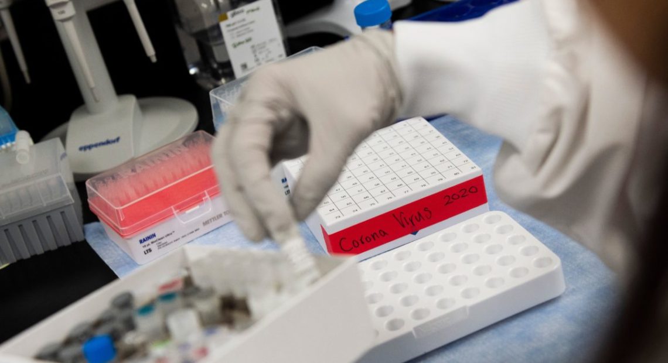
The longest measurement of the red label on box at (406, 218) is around 13 cm.
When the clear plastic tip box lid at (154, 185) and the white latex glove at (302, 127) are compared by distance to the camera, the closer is the white latex glove.
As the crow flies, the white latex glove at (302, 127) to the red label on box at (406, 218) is 18 cm.
